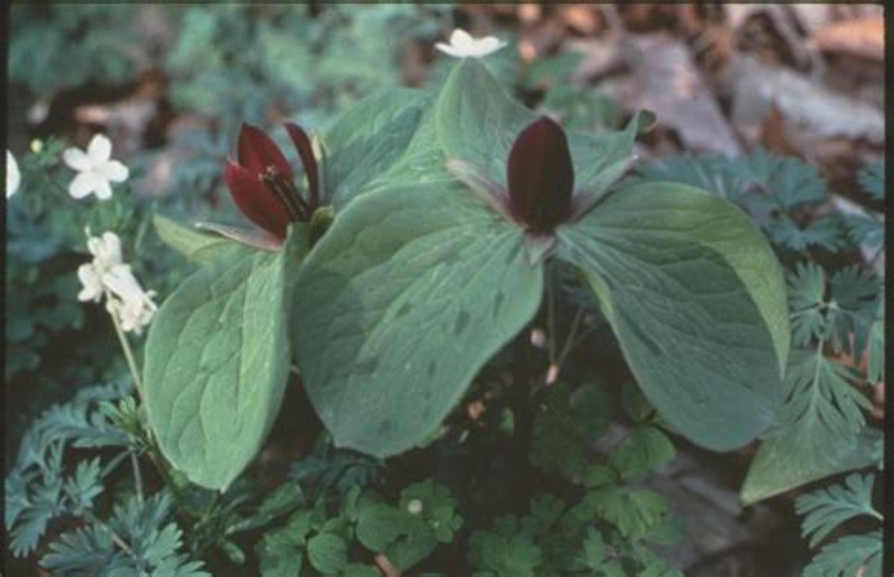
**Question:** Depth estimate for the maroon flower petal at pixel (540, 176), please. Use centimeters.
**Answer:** 49.6

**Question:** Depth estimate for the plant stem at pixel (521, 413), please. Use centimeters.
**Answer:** 56.6

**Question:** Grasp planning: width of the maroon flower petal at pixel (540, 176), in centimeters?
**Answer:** 2.1

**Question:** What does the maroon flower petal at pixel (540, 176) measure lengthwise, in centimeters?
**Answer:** 3.7

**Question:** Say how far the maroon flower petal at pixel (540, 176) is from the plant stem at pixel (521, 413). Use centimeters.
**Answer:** 10.8

